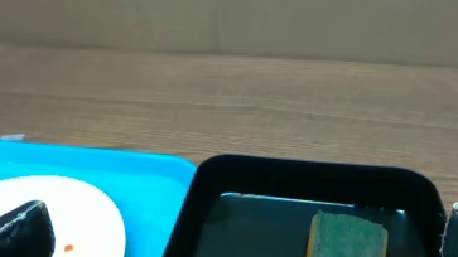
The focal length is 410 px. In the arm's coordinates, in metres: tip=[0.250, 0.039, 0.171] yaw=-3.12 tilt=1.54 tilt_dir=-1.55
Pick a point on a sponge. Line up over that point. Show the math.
Sponge: pixel (346, 252)
Where the gripper would land: below the image
Error right in the image ~ 0.064 m
Error up in the image ~ 0.119 m
Image right, in the arm's axes = (cos(yaw), sin(yaw)) = (cos(-3.12), sin(-3.12)) = (-1.000, -0.022)
Image up, in the arm's axes = (-sin(yaw), cos(yaw)) = (0.022, -1.000)
Move = error right * image right + error up * image up = 0.064 * (-1.000, -0.022) + 0.119 * (0.022, -1.000) = (-0.061, -0.120) m
New position = tip + move = (0.250, 0.039) + (-0.061, -0.120) = (0.189, -0.081) m
Distance to move = sqrt((-0.061)**2 + (-0.120)**2) = 0.135 m
Lined up already (within 0.02 m)? 0.135 >= 0.02, so no
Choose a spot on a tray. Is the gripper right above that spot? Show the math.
Tray: pixel (144, 180)
Where the gripper would land: below the image
Error right in the image ~ -0.098 m
Error up in the image ~ 0.226 m
Image right, in the arm's axes = (cos(yaw), sin(yaw)) = (cos(-3.12), sin(-3.12)) = (-1.000, -0.022)
Image up, in the arm's axes = (-sin(yaw), cos(yaw)) = (0.022, -1.000)
Move = error right * image right + error up * image up = -0.098 * (-1.000, -0.022) + 0.226 * (0.022, -1.000) = (0.103, -0.224) m
New position = tip + move = (0.250, 0.039) + (0.103, -0.224) = (0.353, -0.185) m
Distance to move = sqrt(0.103**2 + (-0.224)**2) = 0.247 m
Lined up (within 0.02 m)? 0.247 >= 0.02, so no
